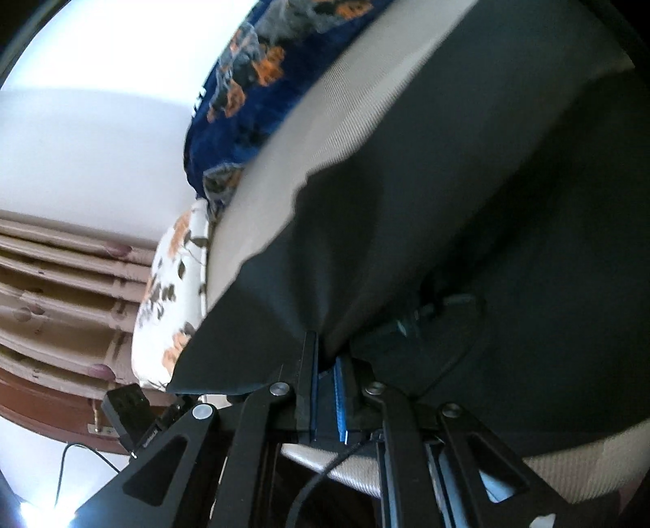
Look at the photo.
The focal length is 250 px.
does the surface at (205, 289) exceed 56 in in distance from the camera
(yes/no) no
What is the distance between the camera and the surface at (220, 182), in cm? 53.9 cm
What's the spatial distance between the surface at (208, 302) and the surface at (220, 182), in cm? 29.5 cm
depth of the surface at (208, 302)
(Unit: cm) 57.6 cm
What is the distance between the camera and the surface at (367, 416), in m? 0.072 m
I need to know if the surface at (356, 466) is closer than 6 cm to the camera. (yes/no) no
